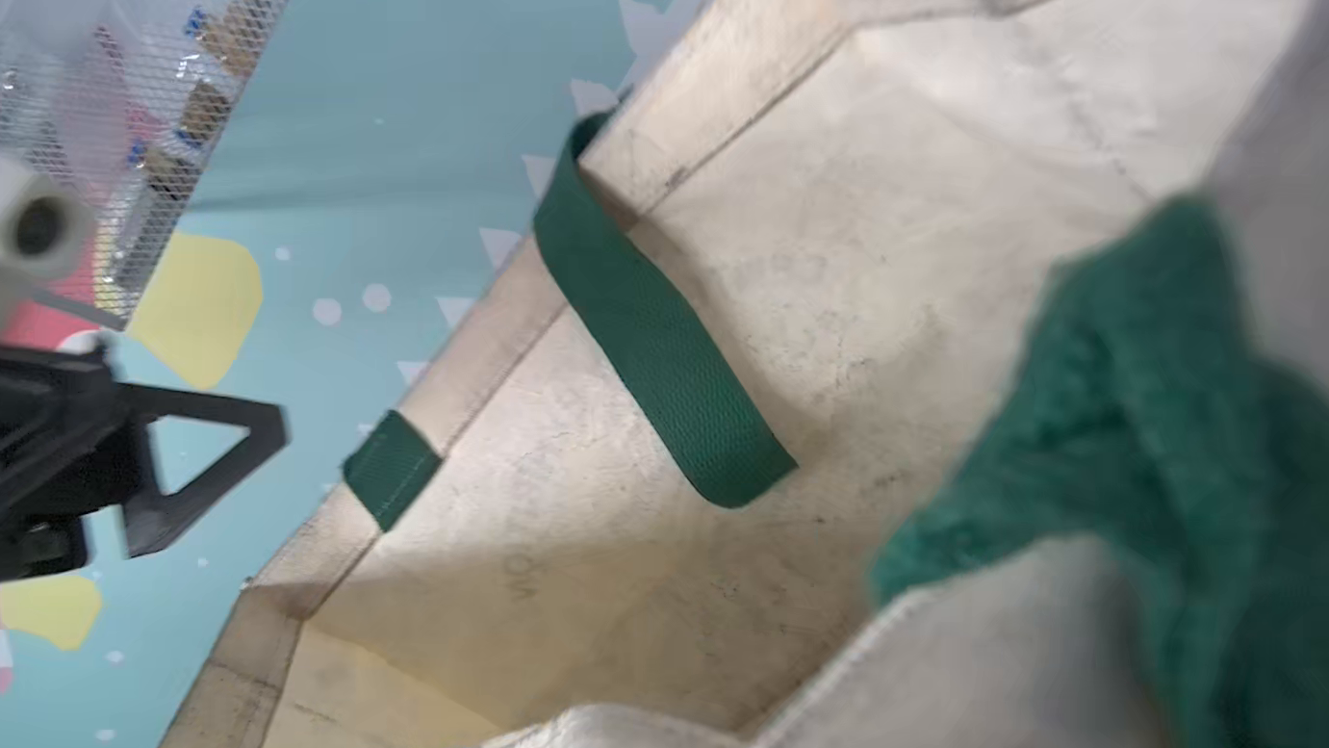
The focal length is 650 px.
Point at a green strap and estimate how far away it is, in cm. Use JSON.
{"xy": [644, 324], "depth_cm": 18.5}
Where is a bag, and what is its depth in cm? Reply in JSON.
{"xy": [945, 88], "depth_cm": 11.7}
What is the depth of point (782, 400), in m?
0.194
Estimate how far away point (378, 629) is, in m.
0.265
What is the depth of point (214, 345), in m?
0.487
